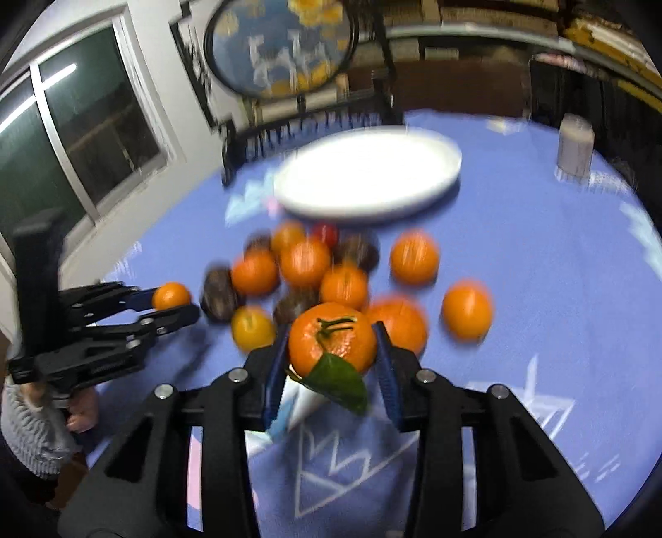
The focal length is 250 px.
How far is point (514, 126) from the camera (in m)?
0.395
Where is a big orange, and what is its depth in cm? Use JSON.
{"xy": [467, 311], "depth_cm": 14.5}
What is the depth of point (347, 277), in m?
0.190
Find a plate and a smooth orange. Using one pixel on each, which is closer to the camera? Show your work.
Plate: at (368, 172), depth ≈ 34.8 cm
Smooth orange: at (357, 344), depth ≈ 9.9 cm
Compare the depths: 9.9 < 34.8
Closer to the camera: smooth orange
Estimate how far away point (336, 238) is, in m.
0.239
